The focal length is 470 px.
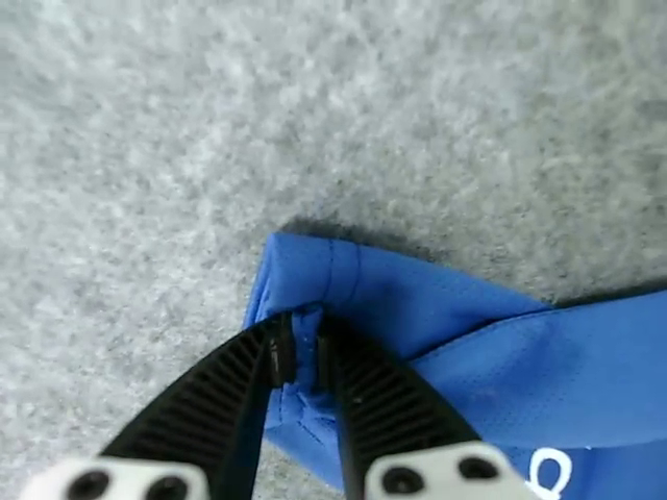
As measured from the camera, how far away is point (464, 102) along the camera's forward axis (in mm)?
90

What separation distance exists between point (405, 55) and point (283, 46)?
0.022 metres

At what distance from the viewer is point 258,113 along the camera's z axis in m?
0.092

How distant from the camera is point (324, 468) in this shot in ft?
0.467

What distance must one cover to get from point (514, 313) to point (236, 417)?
2.62 inches

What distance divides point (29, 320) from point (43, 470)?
6.8 centimetres

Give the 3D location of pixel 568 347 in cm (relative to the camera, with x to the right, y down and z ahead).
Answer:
(5.8, 2.4, 11.1)

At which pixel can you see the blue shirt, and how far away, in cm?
(438, 313), 11.0 cm

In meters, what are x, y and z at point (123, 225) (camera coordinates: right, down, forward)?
(-0.045, -0.004, 0.108)

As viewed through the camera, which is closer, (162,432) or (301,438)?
(162,432)

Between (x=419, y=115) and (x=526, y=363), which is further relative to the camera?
(x=526, y=363)

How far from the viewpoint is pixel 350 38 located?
0.277 ft

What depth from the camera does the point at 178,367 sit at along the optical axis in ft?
0.437

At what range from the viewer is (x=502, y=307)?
0.361 ft

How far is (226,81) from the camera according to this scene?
3.52 inches

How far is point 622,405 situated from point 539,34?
8.9cm

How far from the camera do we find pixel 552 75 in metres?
0.087
